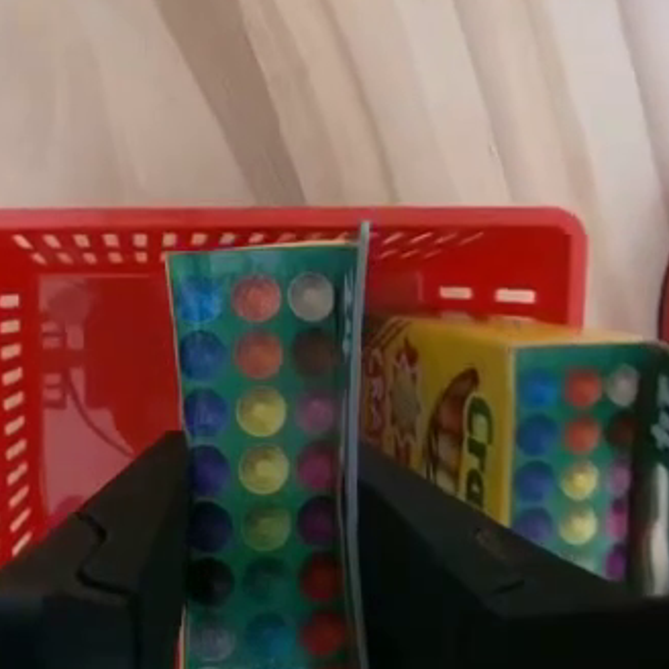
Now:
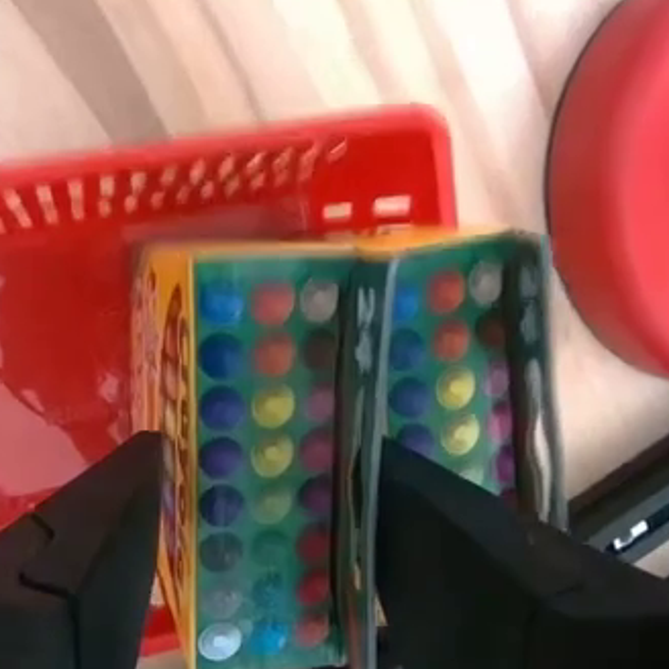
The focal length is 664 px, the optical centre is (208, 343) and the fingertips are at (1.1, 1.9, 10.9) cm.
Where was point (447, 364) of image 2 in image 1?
[575, 455]
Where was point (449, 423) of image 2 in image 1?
[568, 512]
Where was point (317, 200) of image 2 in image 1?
[434, 280]
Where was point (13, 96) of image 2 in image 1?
[169, 142]
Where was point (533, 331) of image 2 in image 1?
[666, 439]
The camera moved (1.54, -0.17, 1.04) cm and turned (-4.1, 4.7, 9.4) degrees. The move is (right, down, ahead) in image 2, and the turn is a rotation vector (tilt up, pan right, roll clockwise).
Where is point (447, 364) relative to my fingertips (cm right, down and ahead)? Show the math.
In image 1: (575, 455)
Lens distortion: small
Corrected for the turn = (575, 455) rotated by (4.1, -4.7, -9.4) degrees = (514, 349)
Disparity in x = 514 − 447 = 67 px
Pixels from centre = 514 − 208 = 306 px
Depth = (focal length × move right − pixels from centre × move ahead) ÷ disparity = (664 × 1.54 − 306 × 1.04) ÷ 67 = (1022.56 − 318.24) ÷ 67 = 704.32 ÷ 67 = 10.5 cm
Right of the camera = (x − centre x) × depth ÷ focal length = (447 − 208) × 10.5 ÷ 664 = 3.8 cm
Down from the camera = (y − centre y) × depth ÷ focal length = (364 − 343) × 10.5 ÷ 664 = 0.3 cm
Offset = (right, down, depth) − fingertips = (3.8, 0.3, 10.5) − (1.1, 1.9, 10.9) = (2.7, -1.6, -0.4) cm
Would the fingertips close on that exact spot? maybe
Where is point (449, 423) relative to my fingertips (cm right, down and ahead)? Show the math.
In image 1: (568, 512)
Lens distortion: small
Corrected for the turn = (568, 512) rotated by (4.1, -4.7, -9.4) degrees = (514, 403)
Disparity in x = 514 − 449 = 65 px
Pixels from centre = 514 − 208 = 306 px
Depth = (focal length × move right − pixels from centre × move ahead) ÷ disparity = (664 × 1.54 − 306 × 1.04) ÷ 65 = (1022.56 − 318.24) ÷ 65 = 704.32 ÷ 65 = 10.8 cm
Right of the camera = (x − centre x) × depth ÷ focal length = (449 − 208) × 10.8 ÷ 664 = 3.9 cm
Down from the camera = (y − centre y) × depth ÷ focal length = (423 − 343) × 10.8 ÷ 664 = 1.3 cm
Offset = (right, down, depth) − fingertips = (3.9, 1.3, 10.8) − (1.1, 1.9, 10.9) = (2.8, -0.6, -0.1) cm
Would the fingertips close on that exact spot? maybe
